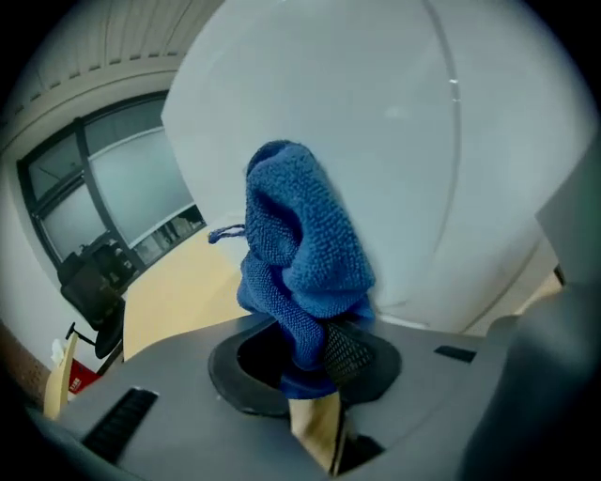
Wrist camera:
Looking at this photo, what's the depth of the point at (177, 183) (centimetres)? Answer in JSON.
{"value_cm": 158.9}
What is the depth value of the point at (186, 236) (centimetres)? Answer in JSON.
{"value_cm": 190.1}
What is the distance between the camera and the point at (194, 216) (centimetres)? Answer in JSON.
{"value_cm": 199.0}
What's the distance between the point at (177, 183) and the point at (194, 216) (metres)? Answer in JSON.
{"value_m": 0.596}
